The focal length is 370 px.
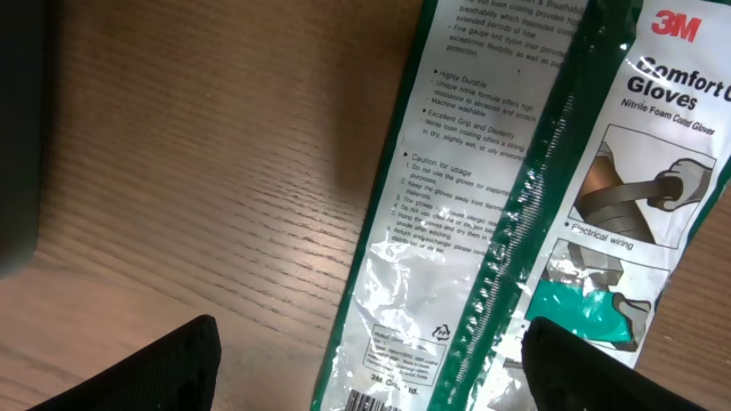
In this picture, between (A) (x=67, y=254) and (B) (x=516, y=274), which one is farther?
(A) (x=67, y=254)

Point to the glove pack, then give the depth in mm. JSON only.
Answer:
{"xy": [514, 230], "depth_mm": 151}

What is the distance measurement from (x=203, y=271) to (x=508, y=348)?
0.148m

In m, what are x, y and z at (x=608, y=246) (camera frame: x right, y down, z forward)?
(0.095, 0.016, 0.147)

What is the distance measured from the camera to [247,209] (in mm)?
173

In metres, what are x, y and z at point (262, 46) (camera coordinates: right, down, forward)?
(-0.045, -0.067, 0.155)

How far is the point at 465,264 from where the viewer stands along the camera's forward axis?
0.157 m

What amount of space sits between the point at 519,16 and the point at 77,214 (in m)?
0.216

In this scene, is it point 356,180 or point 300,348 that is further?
point 300,348

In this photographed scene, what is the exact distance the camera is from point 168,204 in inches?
6.91

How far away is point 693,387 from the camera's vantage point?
0.175 m

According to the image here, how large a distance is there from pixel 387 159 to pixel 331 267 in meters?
0.059

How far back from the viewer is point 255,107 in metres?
0.161

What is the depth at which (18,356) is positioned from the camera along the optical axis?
0.674ft

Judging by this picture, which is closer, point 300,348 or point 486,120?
point 486,120

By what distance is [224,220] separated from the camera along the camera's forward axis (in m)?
0.175

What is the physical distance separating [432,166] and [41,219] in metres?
0.194

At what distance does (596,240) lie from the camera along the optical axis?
0.147 m
